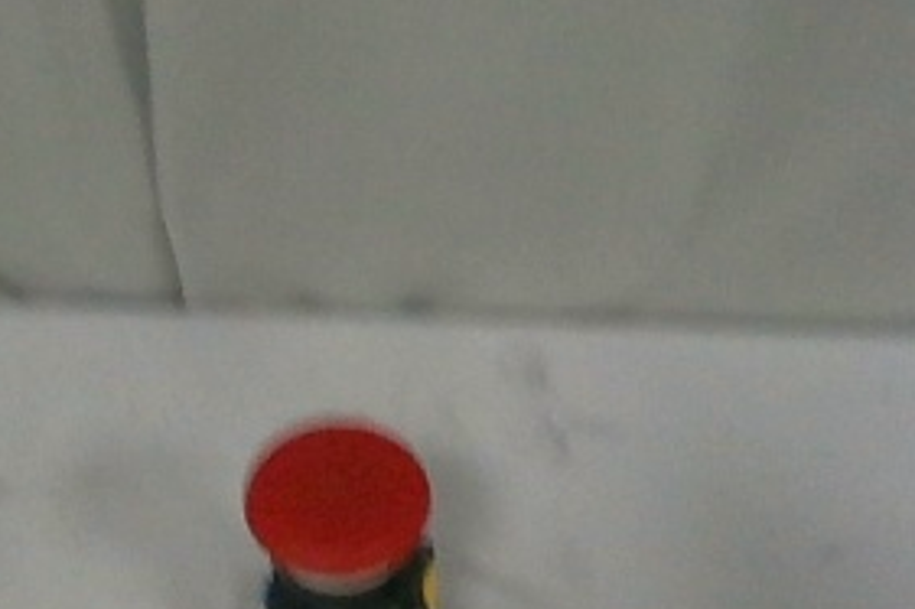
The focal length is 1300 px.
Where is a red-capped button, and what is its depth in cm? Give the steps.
Pixel: (337, 496)
Endpoints: (272, 553), (407, 452)
Apparent size = sqrt((407 - 272)^2 + (553 - 452)^2) = 169 px
Actual size ≈ 3.6 cm
Depth = focal length * actual size / apparent size = 1300 * 3.6 / 169 = 27.7 cm
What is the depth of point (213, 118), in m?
0.312
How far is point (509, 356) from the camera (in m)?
0.382
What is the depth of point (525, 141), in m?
0.315
